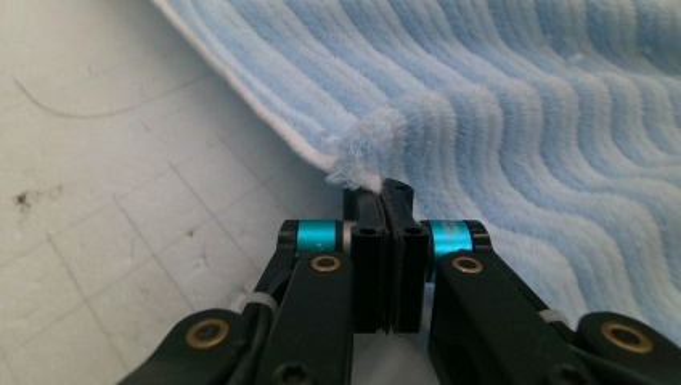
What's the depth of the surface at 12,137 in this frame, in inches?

4.7 inches

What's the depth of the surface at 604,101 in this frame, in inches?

5.8 inches

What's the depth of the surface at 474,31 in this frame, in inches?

6.5 inches

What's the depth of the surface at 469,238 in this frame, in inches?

3.2 inches

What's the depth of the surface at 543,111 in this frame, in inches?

5.3 inches

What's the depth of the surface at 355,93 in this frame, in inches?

5.4 inches

